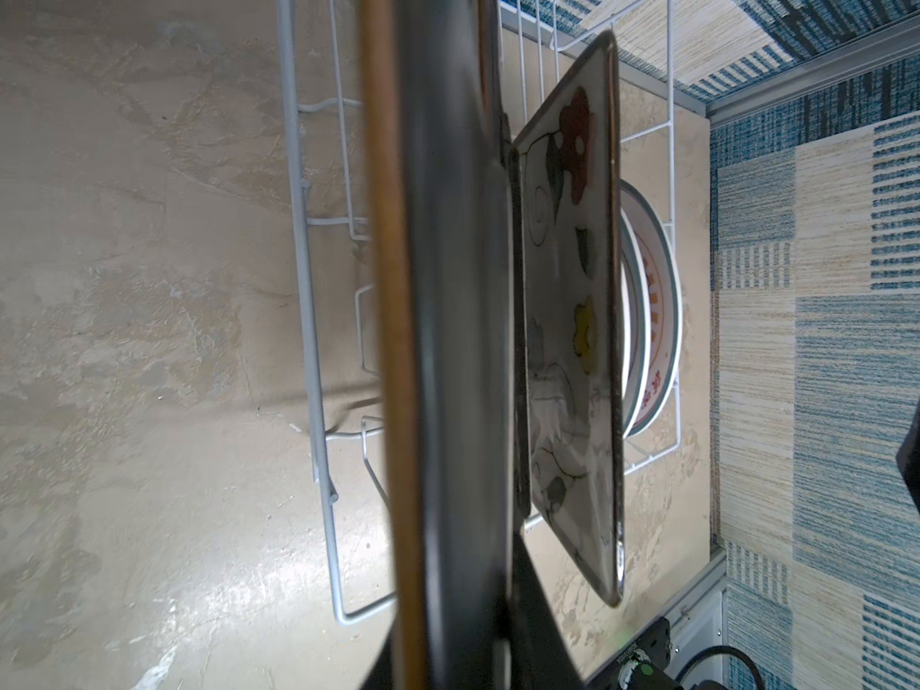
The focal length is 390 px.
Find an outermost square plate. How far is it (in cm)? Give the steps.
Location: (565, 145)
Edge pixels: (565, 74), (571, 556)
Size in the image = √((571 − 565)² + (556 − 74)²) = 482 px
Physical size ≈ 21.4 cm
Distance from the camera = focal length × physical size / size in the image = 390 × 21.4 / 482 = 17.3 cm
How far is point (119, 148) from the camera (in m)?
0.22
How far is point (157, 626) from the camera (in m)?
0.24
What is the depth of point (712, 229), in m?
0.69
